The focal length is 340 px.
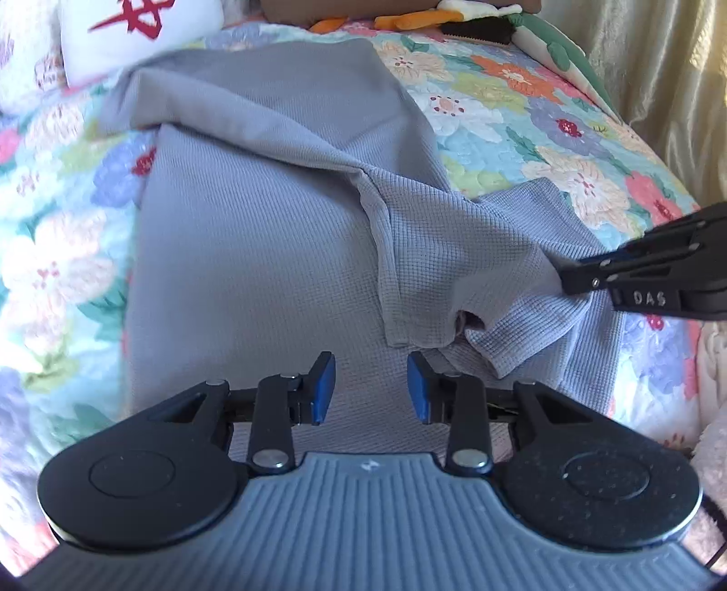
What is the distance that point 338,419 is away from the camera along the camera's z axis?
172mm

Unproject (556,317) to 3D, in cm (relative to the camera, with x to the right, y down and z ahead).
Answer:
(11.5, 2.2, 18.3)

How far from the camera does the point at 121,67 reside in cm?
40.6

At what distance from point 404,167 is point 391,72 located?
0.839 feet

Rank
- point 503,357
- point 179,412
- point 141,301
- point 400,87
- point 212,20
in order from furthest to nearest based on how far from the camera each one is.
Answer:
1. point 212,20
2. point 400,87
3. point 141,301
4. point 503,357
5. point 179,412

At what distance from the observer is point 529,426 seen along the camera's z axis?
2.75 inches

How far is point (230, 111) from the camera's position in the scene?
0.954 feet

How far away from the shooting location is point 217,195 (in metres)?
0.253

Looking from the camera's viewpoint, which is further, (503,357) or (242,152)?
(242,152)

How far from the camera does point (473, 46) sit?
57.8 centimetres

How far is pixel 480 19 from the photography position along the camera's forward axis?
0.563 m

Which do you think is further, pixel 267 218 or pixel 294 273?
pixel 267 218

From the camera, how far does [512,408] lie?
82 mm

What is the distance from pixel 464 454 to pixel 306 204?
23.1cm

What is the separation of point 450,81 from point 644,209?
1.142 feet

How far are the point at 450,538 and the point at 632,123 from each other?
1.093 meters

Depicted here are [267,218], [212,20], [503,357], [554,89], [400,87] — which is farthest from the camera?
[554,89]

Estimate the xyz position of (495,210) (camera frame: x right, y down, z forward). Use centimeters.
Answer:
(10.8, -5.8, 26.7)

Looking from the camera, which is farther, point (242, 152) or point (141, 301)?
point (242, 152)

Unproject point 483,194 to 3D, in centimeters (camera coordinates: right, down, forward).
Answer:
(10.5, -7.8, 28.9)

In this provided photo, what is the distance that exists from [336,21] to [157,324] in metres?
0.644

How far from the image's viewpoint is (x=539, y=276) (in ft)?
0.602

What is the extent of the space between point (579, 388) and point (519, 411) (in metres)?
0.145
